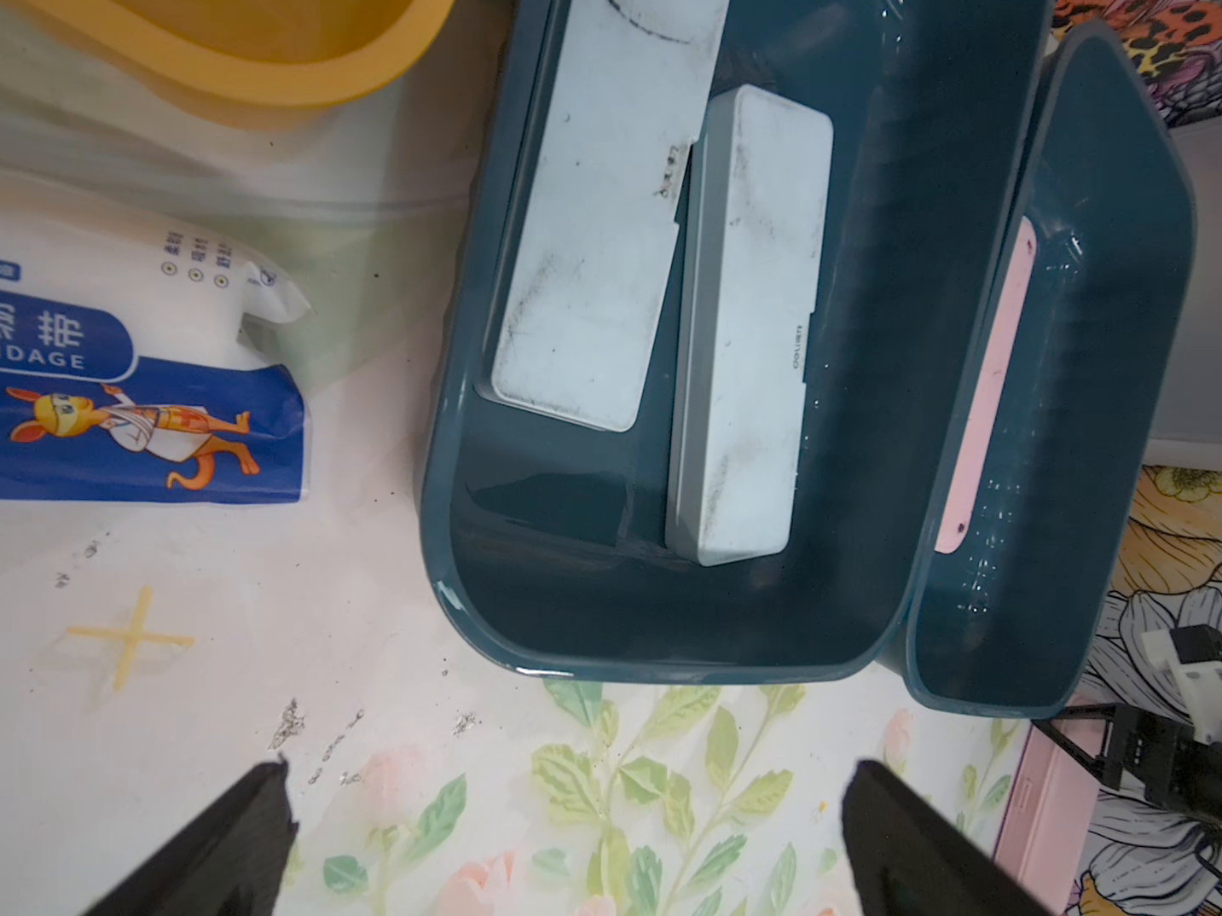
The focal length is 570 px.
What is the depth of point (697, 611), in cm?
27.0
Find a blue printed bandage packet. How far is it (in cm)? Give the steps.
Location: (14, 348)
Edge pixels: (36, 498), (42, 180)
Apparent span = sqrt((42 - 36)^2 + (498 - 180)^2) = 318 px
Real span: about 7.5 cm
Depth = focal length * real span / apparent span = 570 * 7.5 / 318 = 13.4 cm
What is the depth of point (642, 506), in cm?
27.3
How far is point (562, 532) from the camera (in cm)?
25.3
